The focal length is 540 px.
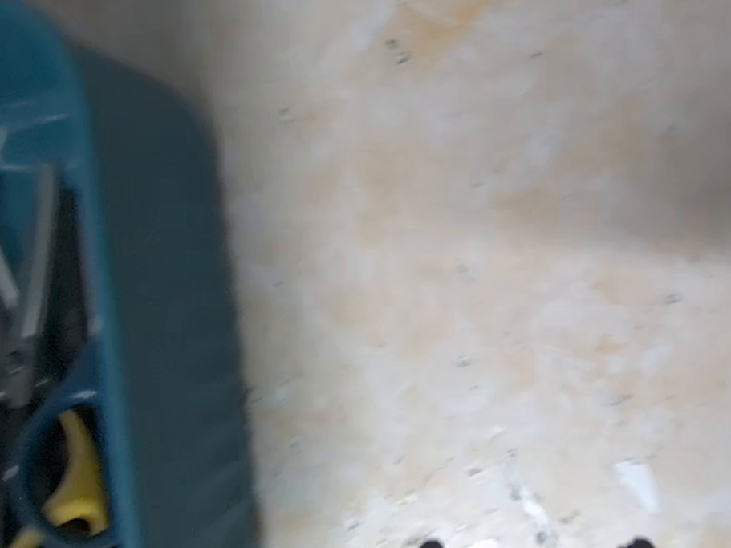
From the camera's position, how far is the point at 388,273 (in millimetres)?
216

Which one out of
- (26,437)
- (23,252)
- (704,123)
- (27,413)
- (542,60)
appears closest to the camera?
(704,123)

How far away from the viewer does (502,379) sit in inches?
7.73

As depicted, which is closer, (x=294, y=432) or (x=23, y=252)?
(x=294, y=432)

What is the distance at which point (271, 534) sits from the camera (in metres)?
0.246

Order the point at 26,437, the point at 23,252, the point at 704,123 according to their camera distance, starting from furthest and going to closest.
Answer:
1. the point at 23,252
2. the point at 26,437
3. the point at 704,123

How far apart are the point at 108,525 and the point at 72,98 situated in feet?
0.454

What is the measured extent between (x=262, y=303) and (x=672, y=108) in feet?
0.576

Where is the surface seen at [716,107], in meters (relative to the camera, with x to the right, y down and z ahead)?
(0.118, -0.053, 0.159)

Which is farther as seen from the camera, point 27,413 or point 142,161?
point 27,413

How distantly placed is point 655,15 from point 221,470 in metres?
0.222

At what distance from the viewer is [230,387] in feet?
0.785

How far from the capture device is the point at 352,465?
227mm

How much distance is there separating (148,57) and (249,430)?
6.12 inches

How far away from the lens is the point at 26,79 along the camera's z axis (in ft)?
0.873

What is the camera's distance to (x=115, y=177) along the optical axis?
7.78 inches

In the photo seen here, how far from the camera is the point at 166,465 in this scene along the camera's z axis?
20.0 cm

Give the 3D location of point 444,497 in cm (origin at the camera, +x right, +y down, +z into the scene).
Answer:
(3.2, 8.0, 20.9)

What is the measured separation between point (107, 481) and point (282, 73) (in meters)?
0.160

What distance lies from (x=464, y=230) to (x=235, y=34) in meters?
0.125

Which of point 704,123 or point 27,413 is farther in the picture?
point 27,413

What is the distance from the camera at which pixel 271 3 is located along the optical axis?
0.236 m

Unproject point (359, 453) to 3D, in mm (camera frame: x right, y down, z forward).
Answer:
(0, 67, 225)
